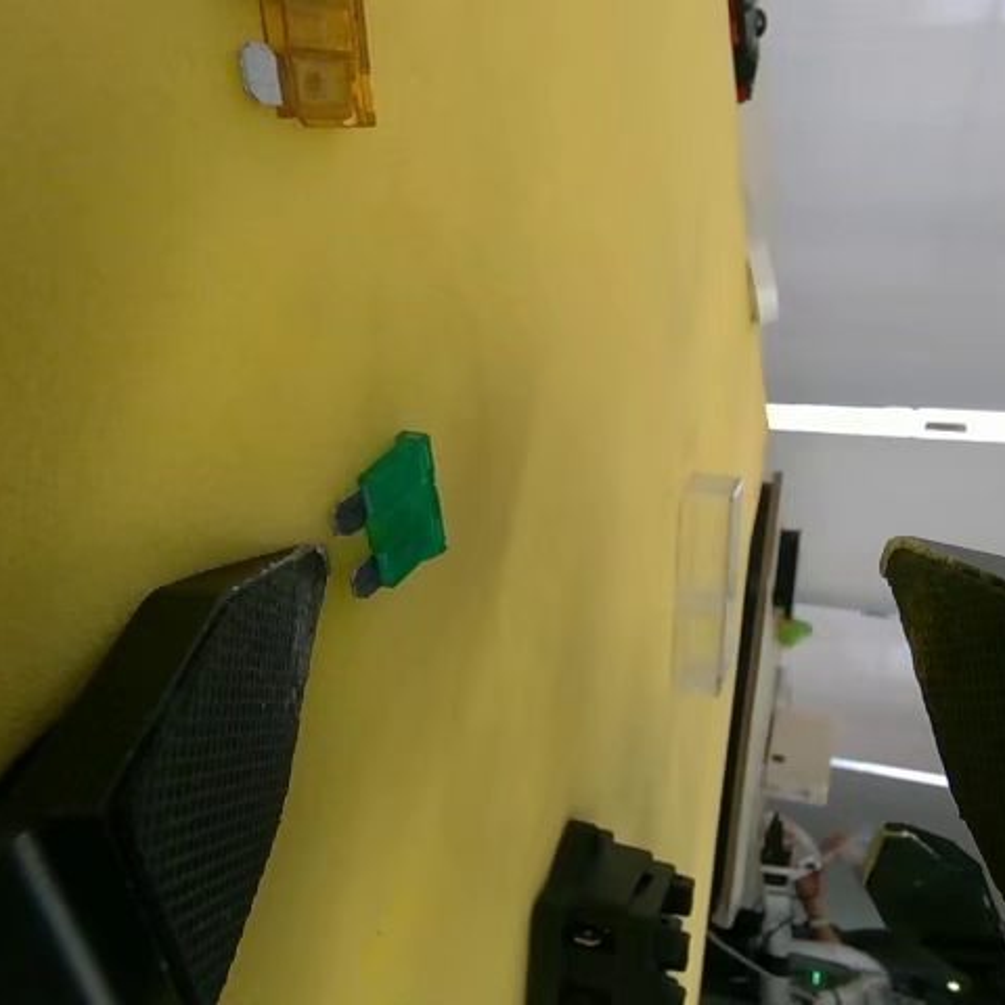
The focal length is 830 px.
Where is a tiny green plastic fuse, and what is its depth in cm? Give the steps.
Pixel: (403, 509)
Edges: (378, 457), (398, 585)
Size in pixels = √((398 − 378)² + (585 − 457)²) = 130 px
Physical size ≈ 1.8 cm
Depth = focal length × physical size ÷ size in pixels = 830 × 1.8 ÷ 130 = 11.5 cm
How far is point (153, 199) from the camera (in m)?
0.075
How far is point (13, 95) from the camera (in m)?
0.063
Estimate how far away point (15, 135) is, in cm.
6.3
